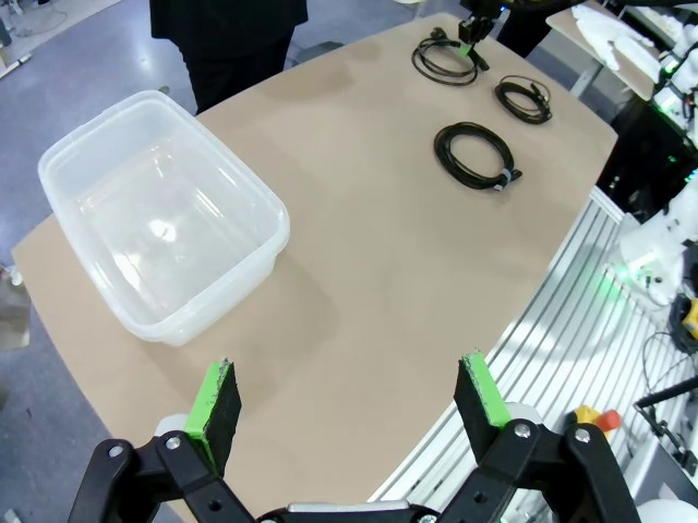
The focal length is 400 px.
> Guess how far point [637, 106] is from the lens. Answer in cm.
about 144.2 centimeters
> What's the z-distance of point [504, 232] from the camera in cm?
about 60.2 centimeters
> I need the actual distance from point [504, 232] to point [147, 134], not the on-screen one. Answer in cm.
about 57.5 centimeters
> Give the 3D distance separating point [677, 277] and point [637, 106]. Answer in cm.
about 124.6 centimeters
> Which is closer: point [677, 277], point [450, 239]?
point [450, 239]
> What's the spatial distance between point [645, 133] and point [450, 239] in cm?
about 161.6 centimeters
